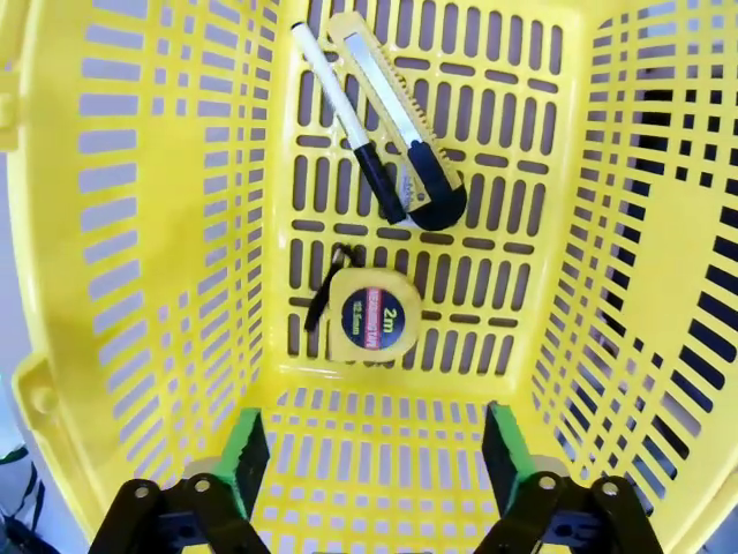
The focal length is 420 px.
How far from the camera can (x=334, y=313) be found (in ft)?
0.84

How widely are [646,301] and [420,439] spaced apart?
160mm

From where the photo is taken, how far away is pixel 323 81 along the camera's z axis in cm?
22.4

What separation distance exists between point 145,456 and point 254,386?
122mm

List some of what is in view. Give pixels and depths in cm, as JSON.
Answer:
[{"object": "yellow-and-black utility knife", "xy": [397, 120], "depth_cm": 22.8}, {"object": "basket floor", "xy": [486, 231], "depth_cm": 26.0}, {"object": "black cap", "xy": [378, 185], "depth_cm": 24.3}, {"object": "round yellow tape measure", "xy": [374, 324], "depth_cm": 25.9}]

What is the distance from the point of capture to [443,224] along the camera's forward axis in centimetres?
24.8

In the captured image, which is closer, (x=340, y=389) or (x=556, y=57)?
(x=556, y=57)

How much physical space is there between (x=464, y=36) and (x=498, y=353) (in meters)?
0.22

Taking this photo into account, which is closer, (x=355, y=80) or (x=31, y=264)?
(x=31, y=264)

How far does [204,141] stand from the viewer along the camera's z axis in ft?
0.55

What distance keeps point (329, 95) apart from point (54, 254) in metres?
0.18

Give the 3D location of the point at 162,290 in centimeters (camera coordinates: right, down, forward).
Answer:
(-8.4, 0.1, 15.6)

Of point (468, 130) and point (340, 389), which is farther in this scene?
point (340, 389)

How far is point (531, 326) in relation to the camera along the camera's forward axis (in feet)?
0.92

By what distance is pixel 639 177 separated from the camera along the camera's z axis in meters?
0.17

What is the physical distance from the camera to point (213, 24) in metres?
0.15

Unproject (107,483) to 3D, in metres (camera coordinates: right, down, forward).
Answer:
(-0.098, 0.073, 0.123)

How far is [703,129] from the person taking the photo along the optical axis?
12.6 cm
